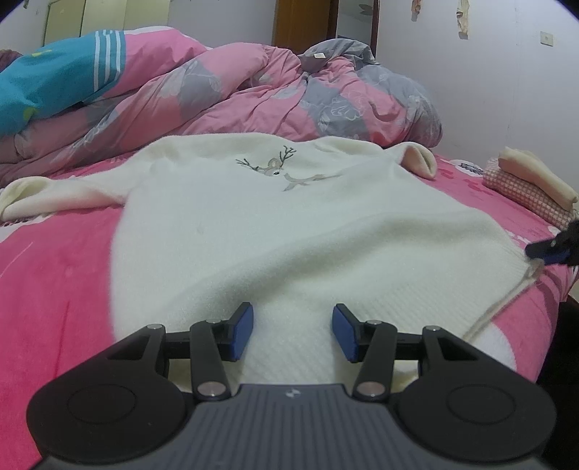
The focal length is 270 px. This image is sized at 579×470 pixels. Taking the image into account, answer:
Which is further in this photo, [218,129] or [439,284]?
[218,129]

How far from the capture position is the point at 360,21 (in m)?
2.157

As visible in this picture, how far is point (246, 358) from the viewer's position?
127 mm

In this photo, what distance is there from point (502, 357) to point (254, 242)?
21.0 cm

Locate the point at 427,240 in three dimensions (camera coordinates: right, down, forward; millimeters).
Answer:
(122, -6, 222)

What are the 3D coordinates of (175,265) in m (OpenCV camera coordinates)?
(-0.083, 0.014, 0.183)

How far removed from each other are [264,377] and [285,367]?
12 millimetres

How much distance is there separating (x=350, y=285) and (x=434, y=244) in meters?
0.104

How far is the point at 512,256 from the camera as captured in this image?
0.219 meters

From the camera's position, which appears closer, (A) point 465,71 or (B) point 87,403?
(B) point 87,403

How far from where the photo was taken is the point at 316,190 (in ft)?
1.112

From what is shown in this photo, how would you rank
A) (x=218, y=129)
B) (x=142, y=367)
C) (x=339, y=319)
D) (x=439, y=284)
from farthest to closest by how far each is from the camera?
1. (x=218, y=129)
2. (x=439, y=284)
3. (x=339, y=319)
4. (x=142, y=367)

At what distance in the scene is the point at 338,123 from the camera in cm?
63.1

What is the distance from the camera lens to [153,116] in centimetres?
50.9

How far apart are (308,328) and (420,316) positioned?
0.239 ft

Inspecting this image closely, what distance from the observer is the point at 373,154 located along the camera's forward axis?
503 mm

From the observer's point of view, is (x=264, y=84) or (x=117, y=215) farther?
(x=264, y=84)

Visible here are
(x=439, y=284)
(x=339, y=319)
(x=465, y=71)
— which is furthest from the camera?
(x=465, y=71)

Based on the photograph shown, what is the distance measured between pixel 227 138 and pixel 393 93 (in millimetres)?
574

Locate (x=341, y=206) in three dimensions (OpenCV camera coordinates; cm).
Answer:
(5.7, -4.6, 30.6)

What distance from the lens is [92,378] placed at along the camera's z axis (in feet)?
0.173

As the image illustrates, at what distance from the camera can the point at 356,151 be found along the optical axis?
521mm

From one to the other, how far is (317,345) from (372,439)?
94mm
